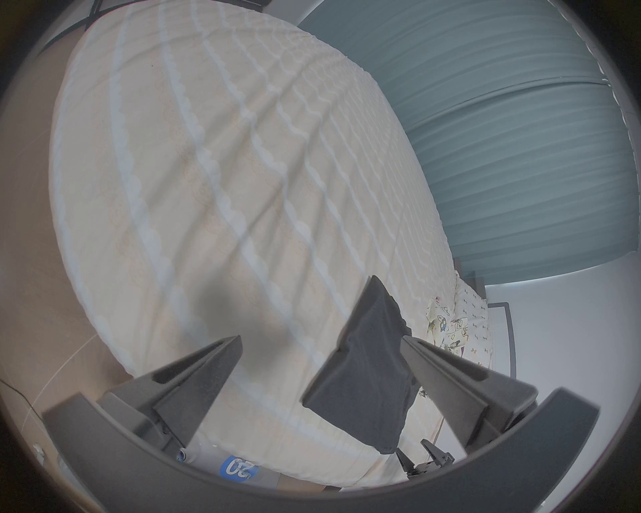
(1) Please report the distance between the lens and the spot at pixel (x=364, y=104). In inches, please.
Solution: 19.3 in, roughly.
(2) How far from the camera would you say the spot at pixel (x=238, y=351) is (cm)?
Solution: 8.8 cm, roughly.
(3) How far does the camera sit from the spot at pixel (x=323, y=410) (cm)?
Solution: It's about 17.1 cm away.
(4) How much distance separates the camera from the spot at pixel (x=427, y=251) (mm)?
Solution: 606 mm.
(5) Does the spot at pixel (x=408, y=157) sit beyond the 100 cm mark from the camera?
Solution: no
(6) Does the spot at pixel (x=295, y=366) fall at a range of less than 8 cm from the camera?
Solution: no
